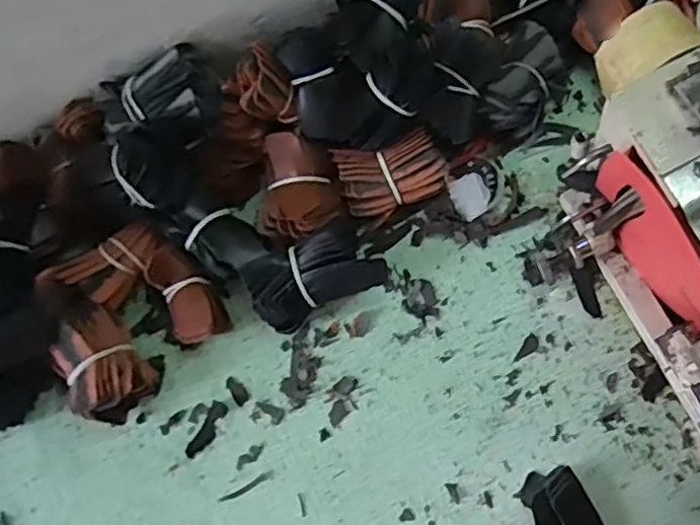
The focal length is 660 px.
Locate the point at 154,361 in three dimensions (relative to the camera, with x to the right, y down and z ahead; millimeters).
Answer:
(-139, 74, 533)

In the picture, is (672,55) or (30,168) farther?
(30,168)

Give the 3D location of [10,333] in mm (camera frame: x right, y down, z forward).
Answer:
(-220, 49, 503)

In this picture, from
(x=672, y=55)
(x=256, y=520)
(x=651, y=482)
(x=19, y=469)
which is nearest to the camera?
(x=672, y=55)

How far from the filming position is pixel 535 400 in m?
0.457

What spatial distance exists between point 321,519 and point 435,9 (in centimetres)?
39.5

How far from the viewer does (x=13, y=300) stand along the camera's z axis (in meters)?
0.506

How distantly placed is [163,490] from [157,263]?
16.1cm

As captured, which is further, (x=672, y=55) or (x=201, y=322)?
(x=201, y=322)

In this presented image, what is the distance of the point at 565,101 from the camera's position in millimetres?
520

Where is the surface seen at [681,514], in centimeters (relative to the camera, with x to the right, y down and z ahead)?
(22.6, 17.4, 41.2)

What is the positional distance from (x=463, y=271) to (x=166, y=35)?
279mm

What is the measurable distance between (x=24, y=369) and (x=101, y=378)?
74 millimetres

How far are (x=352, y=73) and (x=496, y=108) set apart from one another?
11.0 cm

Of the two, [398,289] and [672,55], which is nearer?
[672,55]

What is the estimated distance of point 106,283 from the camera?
0.527 metres

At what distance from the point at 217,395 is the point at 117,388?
65 mm

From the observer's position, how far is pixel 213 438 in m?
0.505

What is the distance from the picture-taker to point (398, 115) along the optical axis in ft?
1.531

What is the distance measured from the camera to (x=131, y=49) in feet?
1.739

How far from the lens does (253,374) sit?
512 mm

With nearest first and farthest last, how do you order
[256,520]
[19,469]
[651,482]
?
[651,482] → [256,520] → [19,469]

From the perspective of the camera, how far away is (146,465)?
0.511 meters
